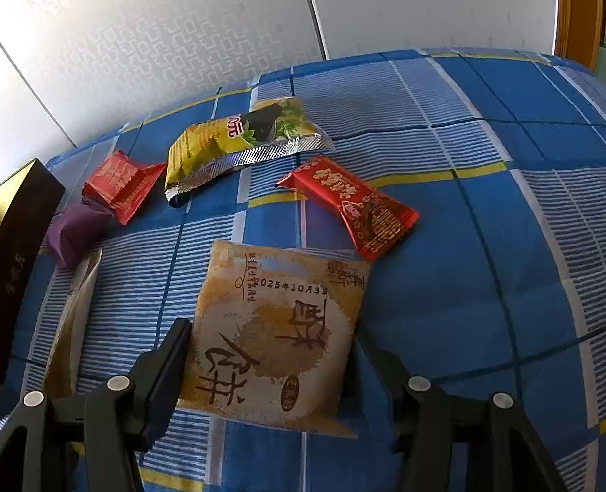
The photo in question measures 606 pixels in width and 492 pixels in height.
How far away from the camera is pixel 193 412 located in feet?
0.384

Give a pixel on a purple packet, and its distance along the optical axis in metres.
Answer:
[76, 230], 0.182 metres

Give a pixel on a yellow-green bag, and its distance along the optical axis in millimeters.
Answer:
(235, 139), 181 millimeters

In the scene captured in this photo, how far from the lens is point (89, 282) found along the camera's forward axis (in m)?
0.164

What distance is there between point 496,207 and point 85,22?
1.452 feet

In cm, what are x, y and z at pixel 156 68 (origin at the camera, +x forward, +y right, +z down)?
(29.6, -17.4, -22.0)

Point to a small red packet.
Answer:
(354, 208)

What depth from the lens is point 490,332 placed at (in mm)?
111

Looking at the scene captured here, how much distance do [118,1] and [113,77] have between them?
10.7 centimetres

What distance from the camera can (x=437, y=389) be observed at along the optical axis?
75mm

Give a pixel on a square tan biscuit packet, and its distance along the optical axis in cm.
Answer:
(275,332), 10.5 cm

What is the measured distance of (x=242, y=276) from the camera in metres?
0.114

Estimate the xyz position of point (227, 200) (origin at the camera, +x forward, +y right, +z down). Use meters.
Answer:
(0.190, -0.048, -0.029)

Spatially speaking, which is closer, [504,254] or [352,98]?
[504,254]

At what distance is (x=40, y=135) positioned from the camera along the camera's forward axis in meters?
0.329

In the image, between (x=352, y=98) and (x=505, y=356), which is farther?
(x=352, y=98)

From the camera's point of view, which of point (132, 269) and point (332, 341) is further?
point (132, 269)

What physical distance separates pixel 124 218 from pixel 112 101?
9.86 inches

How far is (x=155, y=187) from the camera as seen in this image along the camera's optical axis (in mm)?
217

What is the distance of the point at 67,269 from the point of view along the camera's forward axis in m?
0.192

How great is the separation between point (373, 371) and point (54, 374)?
0.187 m
